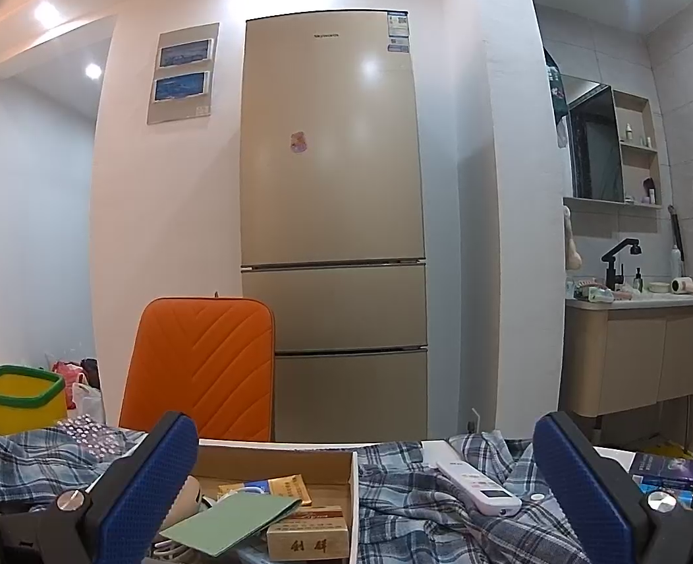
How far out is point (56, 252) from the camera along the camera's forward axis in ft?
8.901

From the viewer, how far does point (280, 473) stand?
38.7 cm

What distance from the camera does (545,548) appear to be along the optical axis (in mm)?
215

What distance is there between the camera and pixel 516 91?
117.1 cm

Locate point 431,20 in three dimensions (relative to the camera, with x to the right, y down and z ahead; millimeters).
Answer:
(383, -1243, 1596)

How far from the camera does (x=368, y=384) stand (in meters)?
1.136

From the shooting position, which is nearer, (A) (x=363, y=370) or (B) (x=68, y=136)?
(A) (x=363, y=370)

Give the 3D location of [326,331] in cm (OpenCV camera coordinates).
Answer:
(-5.7, 13.8, 113.1)

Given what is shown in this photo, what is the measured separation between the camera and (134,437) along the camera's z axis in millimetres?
478

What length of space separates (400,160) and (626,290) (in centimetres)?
126.1

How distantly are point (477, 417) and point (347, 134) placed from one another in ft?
3.570

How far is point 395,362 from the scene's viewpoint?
1133mm

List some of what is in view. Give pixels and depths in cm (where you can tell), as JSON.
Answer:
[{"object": "mirror cabinet", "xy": [591, 146]}, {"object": "black tap", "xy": [610, 270], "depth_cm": 154.1}, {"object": "beige vanity", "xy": [640, 357], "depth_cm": 118.1}, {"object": "tall beige fridge", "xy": [331, 221], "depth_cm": 112.0}]

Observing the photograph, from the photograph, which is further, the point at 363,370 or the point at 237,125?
the point at 237,125

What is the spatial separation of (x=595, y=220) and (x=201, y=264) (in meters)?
1.776

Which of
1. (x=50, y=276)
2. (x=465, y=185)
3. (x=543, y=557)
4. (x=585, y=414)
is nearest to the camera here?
(x=543, y=557)

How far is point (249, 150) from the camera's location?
3.659 ft

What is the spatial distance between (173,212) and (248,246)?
731 millimetres
